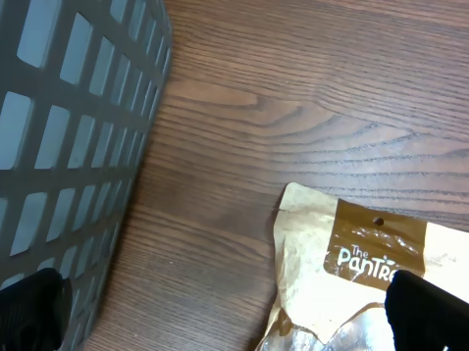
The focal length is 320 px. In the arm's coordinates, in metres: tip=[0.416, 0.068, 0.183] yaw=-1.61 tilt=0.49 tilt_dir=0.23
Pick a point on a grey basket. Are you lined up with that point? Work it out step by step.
Grey basket: at (36, 73)
Going straight down, the gripper lands at: (246, 217)
Gap right in the image ≈ -0.066 m
Gap up in the image ≈ 0.069 m
Image right, in the arm's axes = (cos(yaw), sin(yaw)) = (cos(-1.61), sin(-1.61)) = (-0.039, -0.999)
Image up, in the arm's axes = (-sin(yaw), cos(yaw)) = (0.999, -0.039)
Move = gap right × image right + gap up × image up = -0.066 × (-0.039, -0.999) + 0.069 × (0.999, -0.039) = (0.072, 0.063) m
Goal = tip + move = (0.416, 0.068) + (0.072, 0.063) = (0.488, 0.131) m
Length of the move = √(0.072² + 0.063²) = 0.096 m
Lined up (within 0.02 m)? 0.096 ≥ 0.02, so no
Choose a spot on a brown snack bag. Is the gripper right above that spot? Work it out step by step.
Brown snack bag: at (346, 243)
Going straight down, the gripper lands at: (246, 217)
Gap right in the image ≈ 0.078 m
Gap up in the image ≈ -0.015 m
Image right, in the arm's axes = (cos(yaw), sin(yaw)) = (cos(-1.61), sin(-1.61)) = (-0.039, -0.999)
Image up, in the arm's axes = (-sin(yaw), cos(yaw)) = (0.999, -0.039)
Move = gap right × image right + gap up × image up = 0.078 × (-0.039, -0.999) + (-0.015) × (0.999, -0.039) = (-0.018, -0.077) m
Goal = tip + move = (0.416, 0.068) + (-0.018, -0.077) = (0.398, -0.009) m
Length of the move = √((-0.018)² + (-0.077)²) = 0.079 m
Lined up (within 0.02 m)? 0.079 ≥ 0.02, so no
